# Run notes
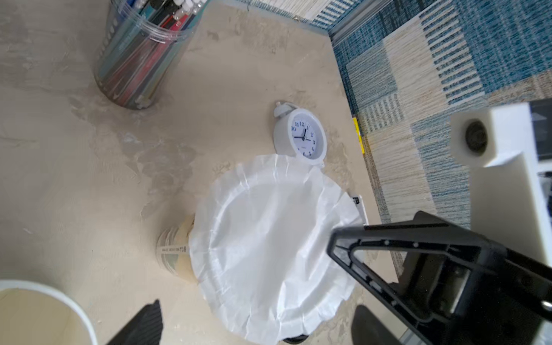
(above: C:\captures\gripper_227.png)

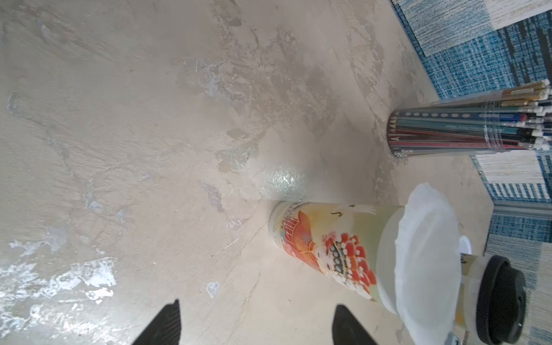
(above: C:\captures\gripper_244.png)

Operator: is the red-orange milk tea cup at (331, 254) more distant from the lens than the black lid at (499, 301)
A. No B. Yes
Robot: A
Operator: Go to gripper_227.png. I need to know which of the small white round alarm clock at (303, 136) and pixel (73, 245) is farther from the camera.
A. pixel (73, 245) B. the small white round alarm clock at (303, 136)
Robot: B
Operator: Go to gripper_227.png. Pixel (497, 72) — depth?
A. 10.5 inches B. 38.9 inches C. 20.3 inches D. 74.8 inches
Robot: C
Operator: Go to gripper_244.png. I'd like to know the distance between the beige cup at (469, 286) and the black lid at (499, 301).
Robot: 1.0 inches
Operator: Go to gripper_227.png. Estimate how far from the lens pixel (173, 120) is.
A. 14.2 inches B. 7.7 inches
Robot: A
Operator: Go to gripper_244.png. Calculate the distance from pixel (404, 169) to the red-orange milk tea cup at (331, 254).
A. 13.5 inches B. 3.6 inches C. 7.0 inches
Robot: A
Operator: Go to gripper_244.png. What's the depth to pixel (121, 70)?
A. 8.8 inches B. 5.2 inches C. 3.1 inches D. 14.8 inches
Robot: A
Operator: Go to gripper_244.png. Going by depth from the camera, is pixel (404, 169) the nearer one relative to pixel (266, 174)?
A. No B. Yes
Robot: A
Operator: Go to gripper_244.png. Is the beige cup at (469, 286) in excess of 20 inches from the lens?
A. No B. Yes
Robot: A
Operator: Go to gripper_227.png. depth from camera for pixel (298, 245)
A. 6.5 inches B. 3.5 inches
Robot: A
